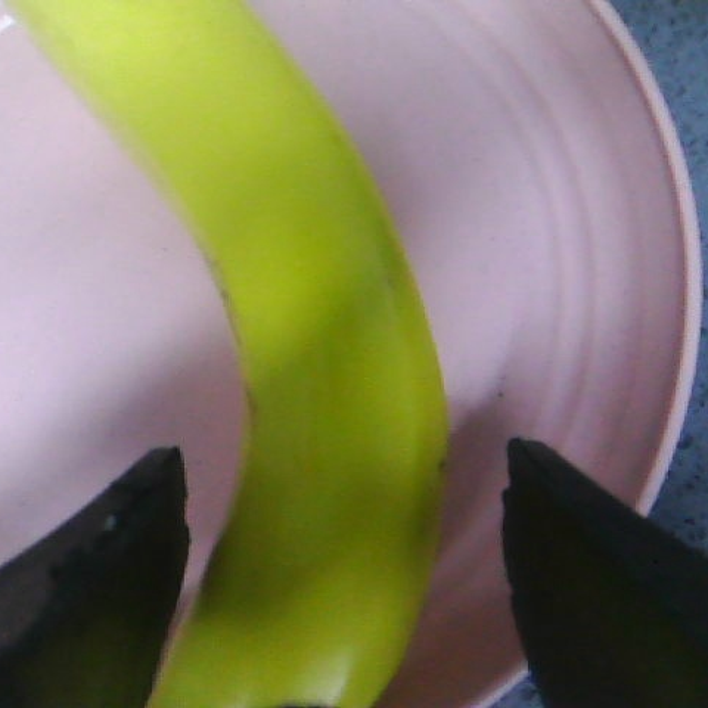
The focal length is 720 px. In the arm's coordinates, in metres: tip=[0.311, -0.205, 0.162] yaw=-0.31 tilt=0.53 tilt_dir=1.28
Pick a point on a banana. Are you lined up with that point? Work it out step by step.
Banana: pixel (313, 590)
Spot straight below the gripper: (339, 531)
Gap right in the image: about -0.004 m
Gap up in the image: about -0.008 m
Image right, in the arm's axes = (cos(yaw), sin(yaw)) = (cos(-0.31), sin(-0.31)) = (0.952, -0.305)
Image up, in the arm's axes = (-sin(yaw), cos(yaw)) = (0.305, 0.952)
Move = gap right * image right + gap up * image up = -0.004 * (0.952, -0.305) + (-0.008) * (0.305, 0.952) = (-0.006, -0.006) m
New position = tip + move = (0.311, -0.205) + (-0.006, -0.006) = (0.305, -0.211) m
Distance to move = sqrt((-0.006)^2 + (-0.006)^2) = 0.008 m
Lined up (within 0.02 m)? 0.008 < 0.02, so yes
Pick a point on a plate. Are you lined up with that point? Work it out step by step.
Plate: pixel (50, 335)
Spot straight below the gripper: (339, 531)
Gap right in the image: about -0.063 m
Gap up in the image: about 0.036 m
Image right, in the arm's axes = (cos(yaw), sin(yaw)) = (cos(-0.31), sin(-0.31)) = (0.952, -0.305)
Image up, in the arm's axes = (-sin(yaw), cos(yaw)) = (0.305, 0.952)
Move = gap right * image right + gap up * image up = -0.063 * (0.952, -0.305) + 0.036 * (0.305, 0.952) = (-0.049, 0.053) m
New position = tip + move = (0.311, -0.205) + (-0.049, 0.053) = (0.262, -0.152) m
Distance to move = sqrt((-0.049)^2 + 0.053^2) = 0.072 m
Lined up (within 0.02 m)? 0.072 >= 0.02, so no
